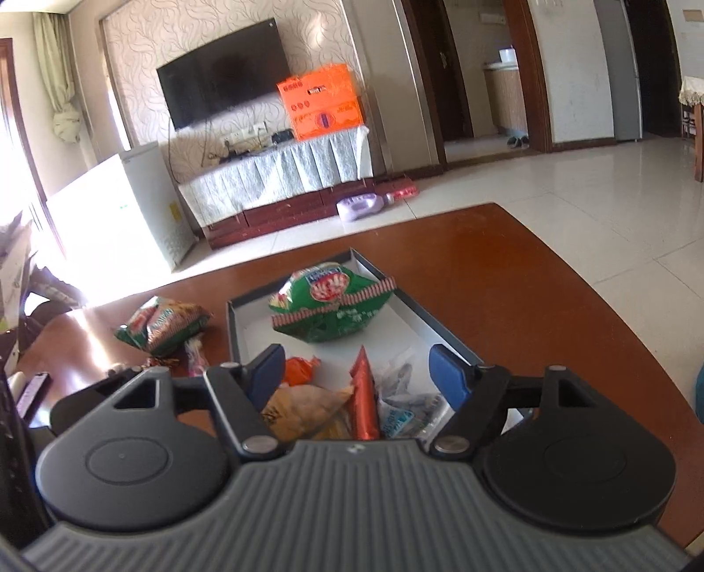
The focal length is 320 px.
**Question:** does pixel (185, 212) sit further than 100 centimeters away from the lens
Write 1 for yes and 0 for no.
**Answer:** 1

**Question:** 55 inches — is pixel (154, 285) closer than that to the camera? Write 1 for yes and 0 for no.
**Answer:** 0

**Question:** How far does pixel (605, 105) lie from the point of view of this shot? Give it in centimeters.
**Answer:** 200.8 centimeters.

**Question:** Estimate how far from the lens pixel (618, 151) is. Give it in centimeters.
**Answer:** 202.7 centimeters.

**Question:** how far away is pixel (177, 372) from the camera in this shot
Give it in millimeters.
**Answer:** 338 millimeters.

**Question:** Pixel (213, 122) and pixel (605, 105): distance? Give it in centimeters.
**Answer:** 330.0 centimeters.

